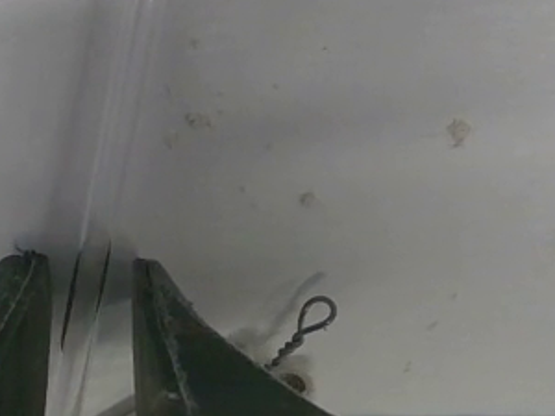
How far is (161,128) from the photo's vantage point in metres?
0.137

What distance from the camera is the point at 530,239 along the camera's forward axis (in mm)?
169

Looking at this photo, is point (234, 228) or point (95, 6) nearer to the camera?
point (95, 6)

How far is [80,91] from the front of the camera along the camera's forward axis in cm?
13.0

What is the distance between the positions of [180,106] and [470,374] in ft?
0.298

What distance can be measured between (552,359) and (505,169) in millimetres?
51

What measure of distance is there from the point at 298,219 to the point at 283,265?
10 millimetres

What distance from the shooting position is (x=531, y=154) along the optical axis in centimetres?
15.8

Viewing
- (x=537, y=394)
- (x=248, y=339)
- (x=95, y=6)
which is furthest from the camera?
(x=537, y=394)

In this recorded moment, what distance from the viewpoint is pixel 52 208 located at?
13.9 cm

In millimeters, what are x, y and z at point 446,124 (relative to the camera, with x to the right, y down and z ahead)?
(29, -15, 151)

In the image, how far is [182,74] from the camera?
5.24 inches

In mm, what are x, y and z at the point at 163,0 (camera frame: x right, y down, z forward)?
(-18, -33, 126)

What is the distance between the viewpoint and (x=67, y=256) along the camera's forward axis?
14.5cm

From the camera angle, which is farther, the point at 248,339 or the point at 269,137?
the point at 248,339

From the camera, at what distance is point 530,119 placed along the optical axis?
15.4 cm

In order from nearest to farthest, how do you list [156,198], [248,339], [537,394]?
[156,198], [248,339], [537,394]

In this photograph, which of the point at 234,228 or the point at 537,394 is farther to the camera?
the point at 537,394

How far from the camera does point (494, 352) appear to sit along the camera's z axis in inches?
7.16

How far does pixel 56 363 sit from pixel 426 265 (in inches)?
2.97

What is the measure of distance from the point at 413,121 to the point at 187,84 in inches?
1.62

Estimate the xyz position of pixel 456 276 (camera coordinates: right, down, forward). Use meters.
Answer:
(0.034, 0.013, 0.169)
